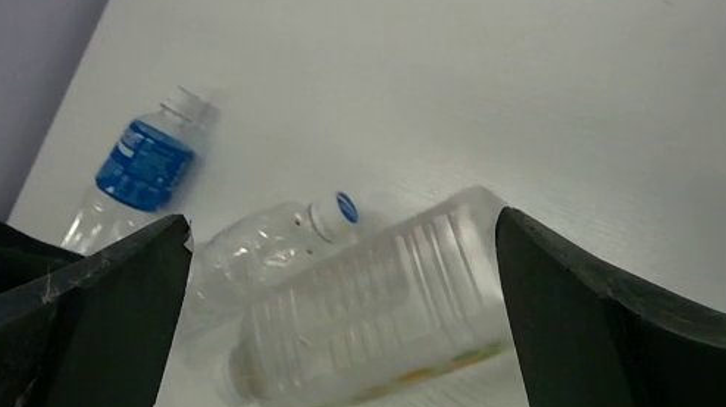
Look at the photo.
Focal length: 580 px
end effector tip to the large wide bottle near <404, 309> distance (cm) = 17.5
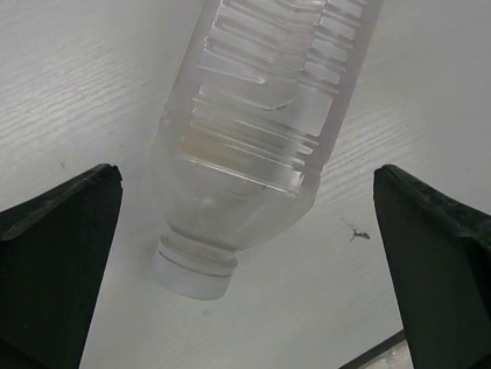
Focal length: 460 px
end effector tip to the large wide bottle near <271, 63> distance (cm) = 6.6
